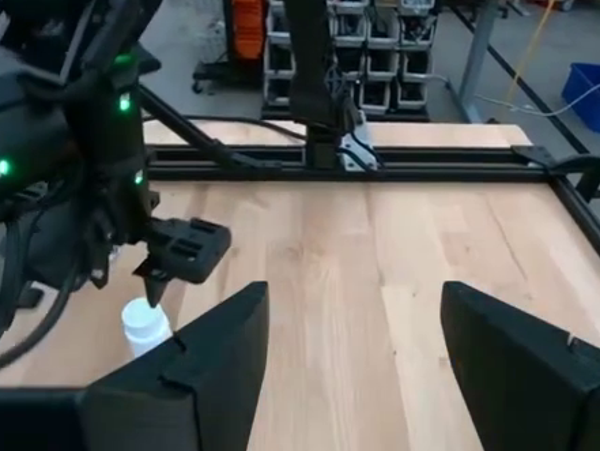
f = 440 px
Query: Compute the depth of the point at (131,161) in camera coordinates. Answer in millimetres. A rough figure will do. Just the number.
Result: 297
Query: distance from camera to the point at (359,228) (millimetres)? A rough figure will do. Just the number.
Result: 606
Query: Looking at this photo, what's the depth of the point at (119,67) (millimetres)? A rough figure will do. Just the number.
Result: 259
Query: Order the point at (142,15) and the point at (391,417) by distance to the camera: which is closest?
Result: point at (142,15)
